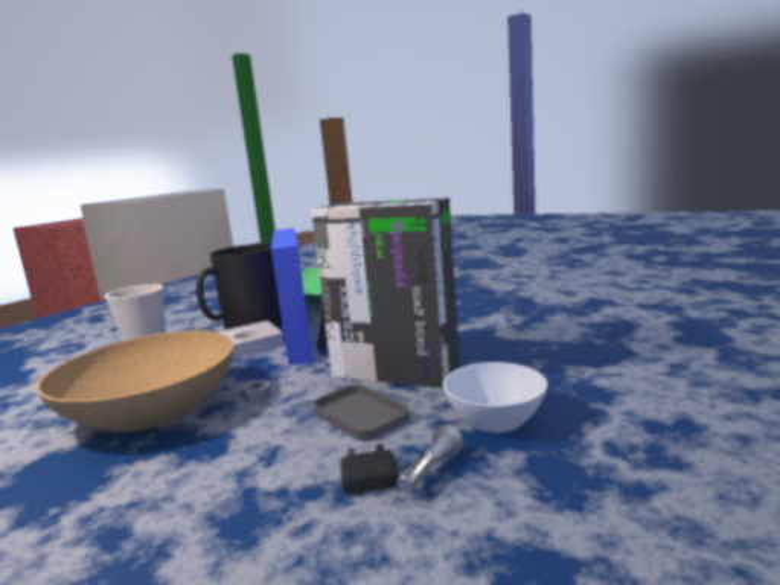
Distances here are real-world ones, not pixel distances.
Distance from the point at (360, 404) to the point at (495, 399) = 125 millimetres
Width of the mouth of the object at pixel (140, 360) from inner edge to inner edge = 171 millimetres
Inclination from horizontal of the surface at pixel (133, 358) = 56°
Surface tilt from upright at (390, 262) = 0°
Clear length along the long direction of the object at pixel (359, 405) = 84 millimetres
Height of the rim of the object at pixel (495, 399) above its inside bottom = 31 millimetres
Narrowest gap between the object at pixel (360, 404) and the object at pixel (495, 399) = 37 millimetres
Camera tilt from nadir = 76°
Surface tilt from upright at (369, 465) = 90°
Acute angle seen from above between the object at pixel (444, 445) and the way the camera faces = 35°
